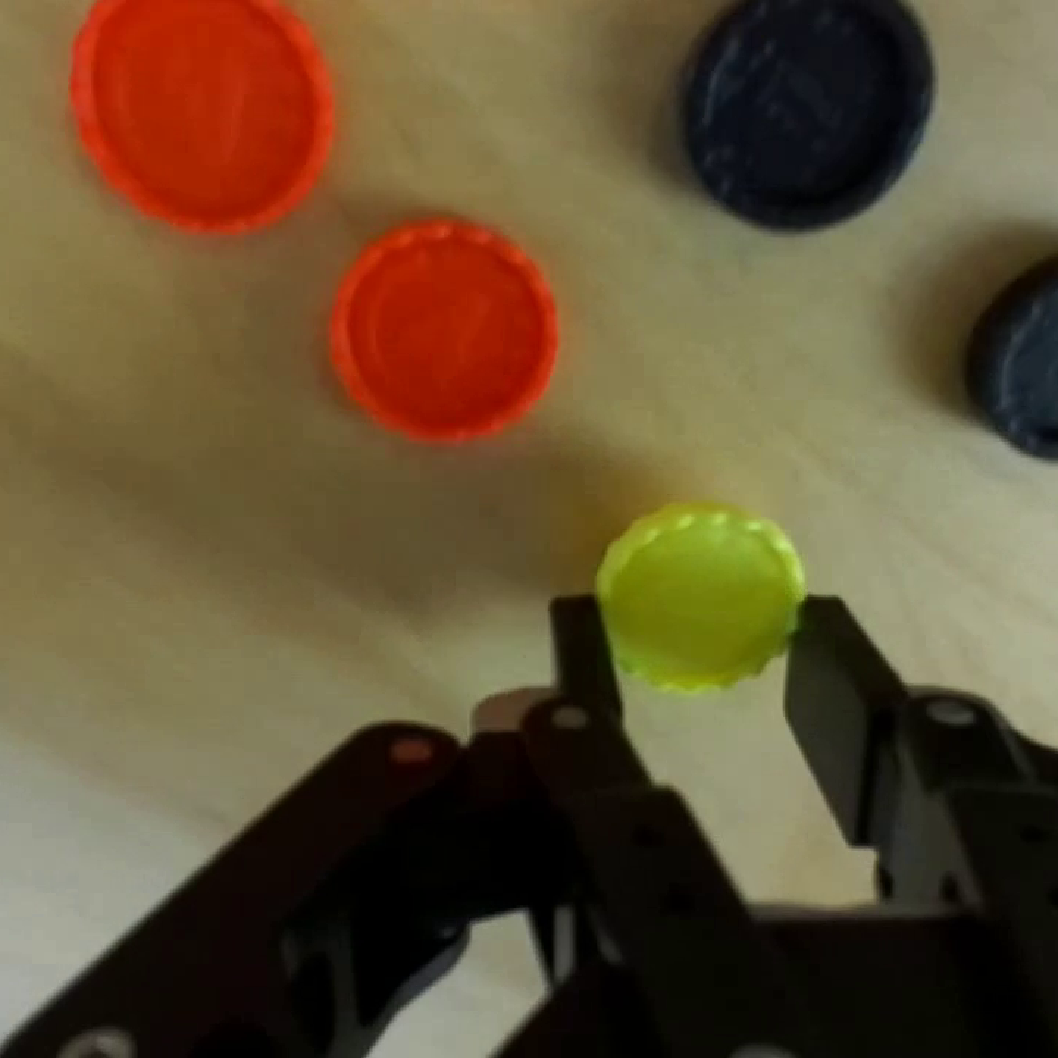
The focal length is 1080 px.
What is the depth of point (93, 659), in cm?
18.5
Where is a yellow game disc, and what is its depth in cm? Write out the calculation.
Pixel: (701, 567)
Edges: (606, 623), (802, 564)
Size in pixels = sqrt((802 - 606)^2 + (623 - 564)^2) = 205 px
Real size ≈ 3.0 cm
Distance from the camera = focal length * real size / size in pixels = 1080 * 3.0 / 205 = 15.8 cm
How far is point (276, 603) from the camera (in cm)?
17.9
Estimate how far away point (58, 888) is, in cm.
21.2
